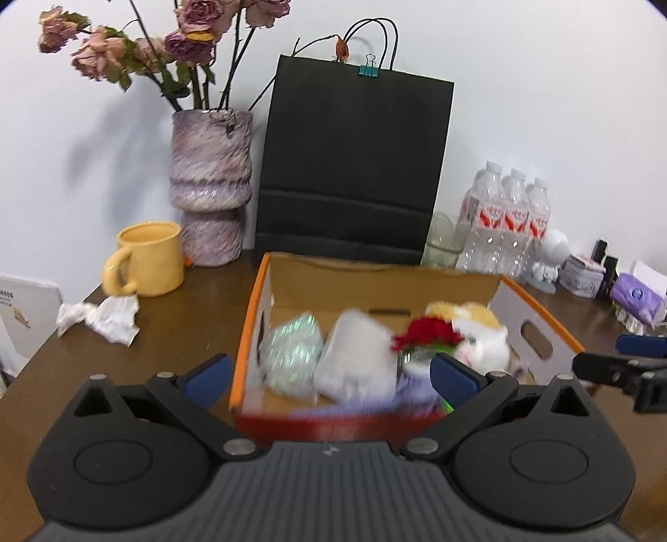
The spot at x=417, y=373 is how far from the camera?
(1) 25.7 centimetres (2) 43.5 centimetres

(1) 25.7 centimetres

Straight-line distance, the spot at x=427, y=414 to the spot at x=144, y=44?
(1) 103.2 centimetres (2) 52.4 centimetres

(2) 52.4 centimetres

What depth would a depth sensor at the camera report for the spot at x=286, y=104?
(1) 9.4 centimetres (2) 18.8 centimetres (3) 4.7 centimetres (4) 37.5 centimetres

(4) 37.5 centimetres

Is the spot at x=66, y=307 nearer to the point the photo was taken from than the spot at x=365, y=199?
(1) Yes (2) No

(1) Yes

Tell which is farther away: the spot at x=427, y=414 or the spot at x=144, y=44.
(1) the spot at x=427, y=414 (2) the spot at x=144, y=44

(2) the spot at x=144, y=44

